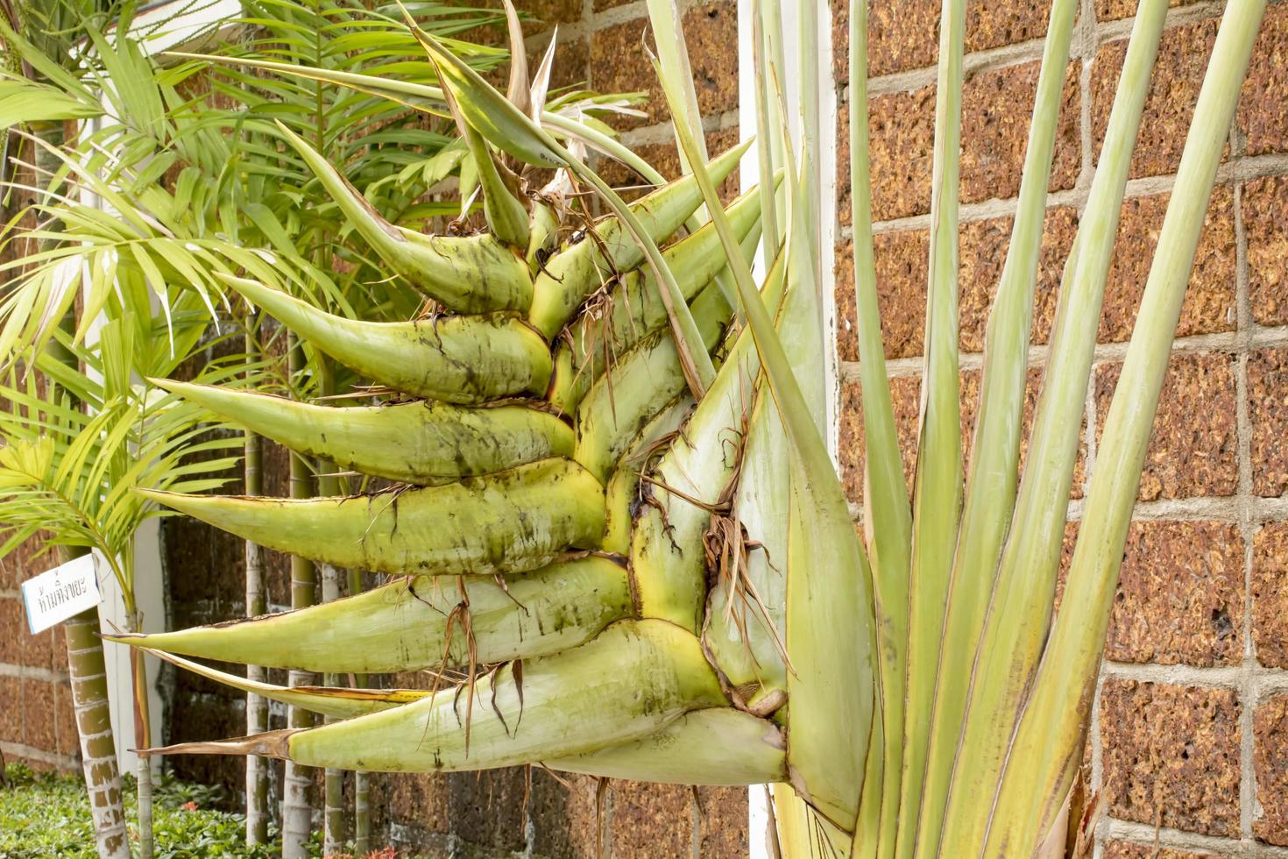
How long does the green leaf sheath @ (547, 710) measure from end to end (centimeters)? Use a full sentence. At its longest, the green leaf sheath @ (547, 710) measures roughly 30 centimeters.
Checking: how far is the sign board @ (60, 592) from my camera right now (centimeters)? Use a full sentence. In this image, the depth of the sign board @ (60, 592) is roughly 188 centimeters.
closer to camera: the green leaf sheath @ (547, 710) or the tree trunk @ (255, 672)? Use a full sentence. In the comparison between the green leaf sheath @ (547, 710) and the tree trunk @ (255, 672), the closer to the camera is the green leaf sheath.
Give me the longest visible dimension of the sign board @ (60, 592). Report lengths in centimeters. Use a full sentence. A ruler laid along the sign board @ (60, 592) would read about 10 centimeters.
